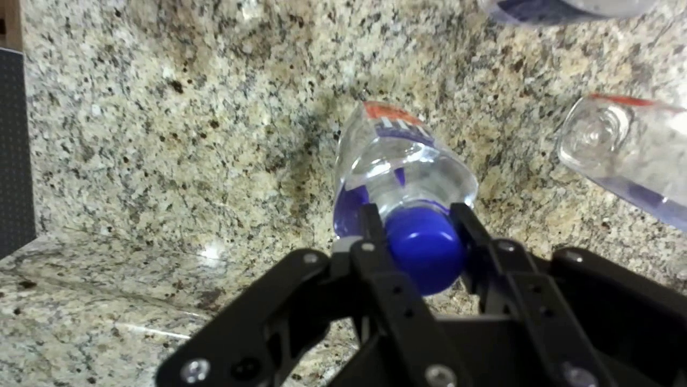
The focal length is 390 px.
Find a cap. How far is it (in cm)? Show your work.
Location: (425, 246)
Edge pixels: (404, 208), (447, 287)
Apparent size = √((447 - 404)² + (287 - 208)²) = 90 px
Real size ≈ 3.3 cm
Distance from the camera = focal length × real size / apparent size = 390 × 3.3 / 90 = 14.3 cm
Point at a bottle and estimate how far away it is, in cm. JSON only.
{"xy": [399, 172], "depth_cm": 16.8}
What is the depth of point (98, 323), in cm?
27.7
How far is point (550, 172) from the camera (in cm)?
34.3
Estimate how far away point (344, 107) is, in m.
0.330
